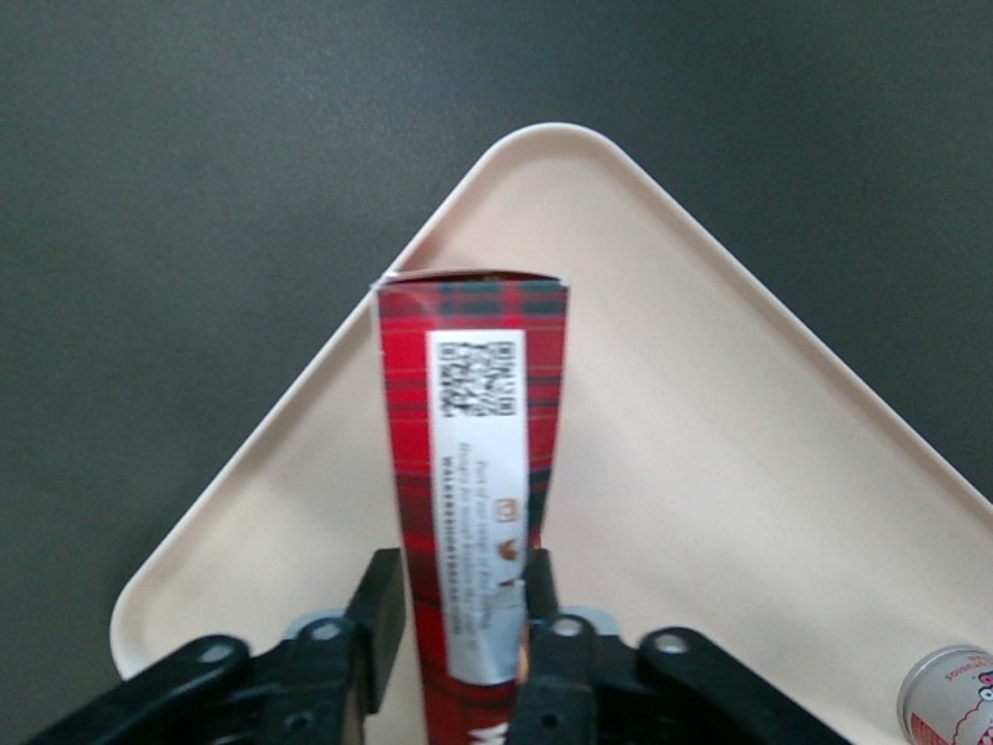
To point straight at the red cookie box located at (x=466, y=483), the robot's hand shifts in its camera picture up.
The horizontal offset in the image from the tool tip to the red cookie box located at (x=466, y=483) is 0.5 cm right.
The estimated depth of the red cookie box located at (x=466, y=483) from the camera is 11.8 cm.
